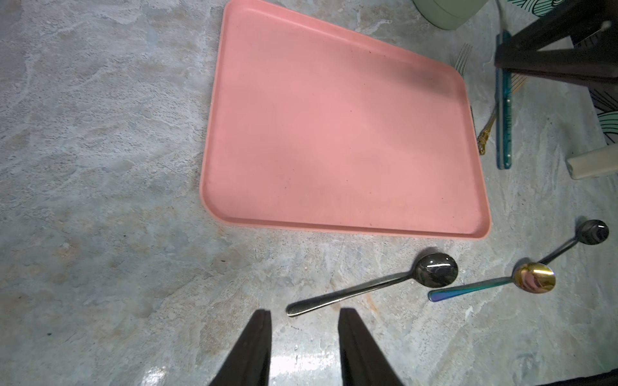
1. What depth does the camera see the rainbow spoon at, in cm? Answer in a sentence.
In camera coordinates, the rainbow spoon has a depth of 29.1 cm.
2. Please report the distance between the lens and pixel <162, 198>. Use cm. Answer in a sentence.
Pixel <162, 198> lies at roughly 20.0 cm from the camera.
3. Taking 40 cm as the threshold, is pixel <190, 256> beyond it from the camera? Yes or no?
no
